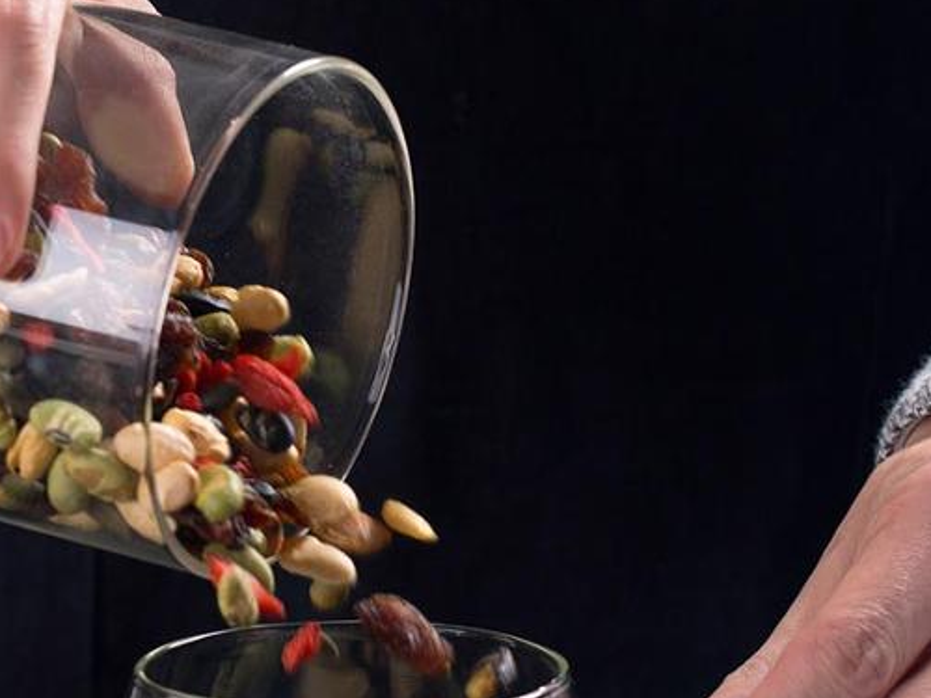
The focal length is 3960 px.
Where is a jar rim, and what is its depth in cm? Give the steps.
Position in the image: (220, 155)
Edge pixels: (248, 38), (332, 473)
Apparent size = √((332 − 248)² + (473 − 38)²) = 443 px
Real size ≈ 8.5 cm
Depth = focal length × real size ÷ apparent size = 3960 × 8.5 ÷ 443 = 76.0 cm
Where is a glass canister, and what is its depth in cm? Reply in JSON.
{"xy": [105, 311], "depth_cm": 73.8}
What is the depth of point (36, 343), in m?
0.744
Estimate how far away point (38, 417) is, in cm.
74.7
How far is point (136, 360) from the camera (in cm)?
73.7
